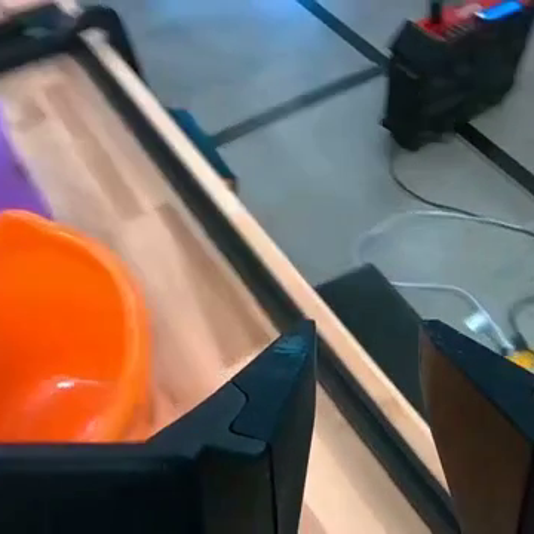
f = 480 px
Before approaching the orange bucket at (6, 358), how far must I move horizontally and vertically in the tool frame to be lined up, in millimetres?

Aligning the claw with the orange bucket at (6, 358) in the gripper frame takes 218 millimetres left and 107 millimetres down.

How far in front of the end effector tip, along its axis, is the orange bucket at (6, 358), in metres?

I'd say 0.167 metres.

